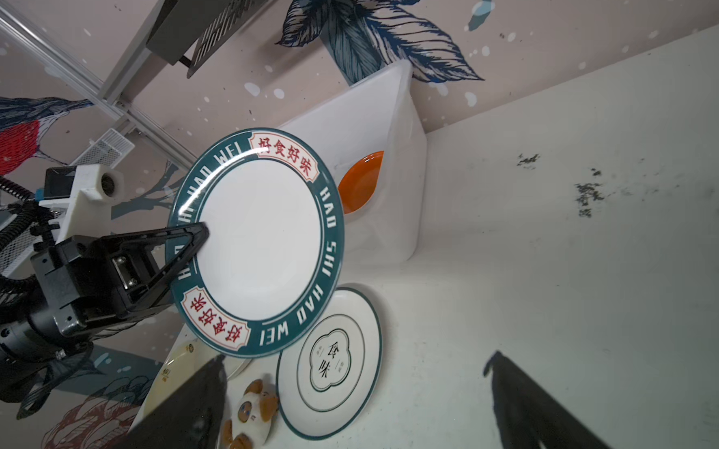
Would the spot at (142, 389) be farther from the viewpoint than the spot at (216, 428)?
Yes.

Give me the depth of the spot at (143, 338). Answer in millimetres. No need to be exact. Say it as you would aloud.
Six hundred seventy-five millimetres.

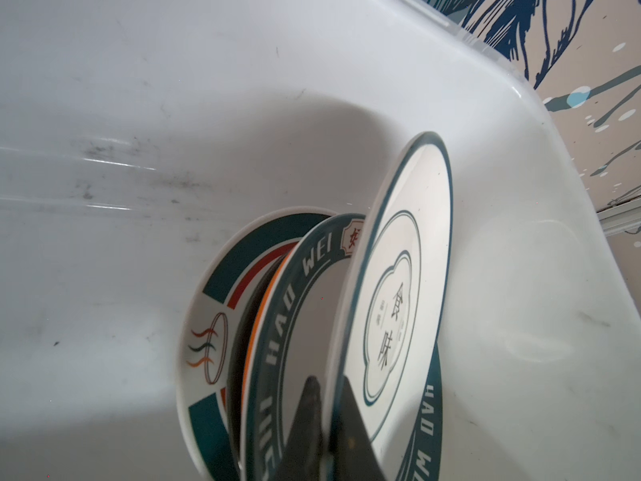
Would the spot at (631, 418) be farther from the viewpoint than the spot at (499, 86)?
No.

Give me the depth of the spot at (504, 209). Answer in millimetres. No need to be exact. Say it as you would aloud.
One hundred eighty-one millimetres.

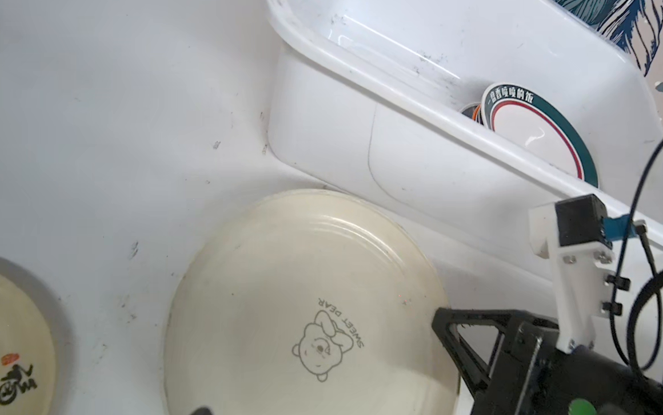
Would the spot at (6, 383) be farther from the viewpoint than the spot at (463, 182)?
No.

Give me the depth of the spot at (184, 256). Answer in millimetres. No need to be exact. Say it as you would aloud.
Three hundred millimetres.

